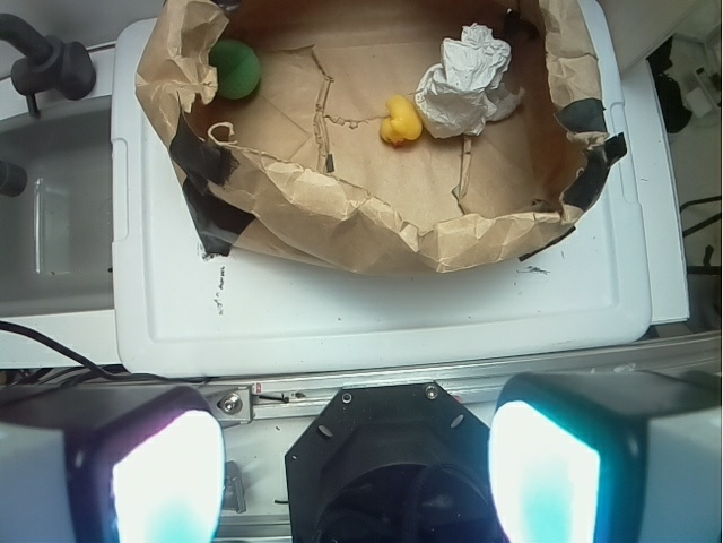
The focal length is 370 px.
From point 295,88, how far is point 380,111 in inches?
2.46

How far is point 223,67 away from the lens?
9.20 inches

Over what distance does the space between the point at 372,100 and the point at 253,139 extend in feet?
0.289

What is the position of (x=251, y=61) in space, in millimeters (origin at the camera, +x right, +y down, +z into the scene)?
(-61, -143, 242)

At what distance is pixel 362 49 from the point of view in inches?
10.36

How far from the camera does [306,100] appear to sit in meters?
0.261

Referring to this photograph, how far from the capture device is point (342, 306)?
259mm

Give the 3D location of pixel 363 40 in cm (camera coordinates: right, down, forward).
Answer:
(1.4, -17.1, 26.3)

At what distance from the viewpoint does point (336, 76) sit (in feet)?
0.860

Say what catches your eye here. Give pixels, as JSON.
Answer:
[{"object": "white paper", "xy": [467, 84]}]

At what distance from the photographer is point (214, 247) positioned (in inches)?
10.06

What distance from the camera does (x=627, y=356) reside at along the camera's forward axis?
25.4 cm

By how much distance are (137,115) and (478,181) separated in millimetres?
254

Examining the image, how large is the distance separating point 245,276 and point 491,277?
0.172m

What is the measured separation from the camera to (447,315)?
0.258 metres
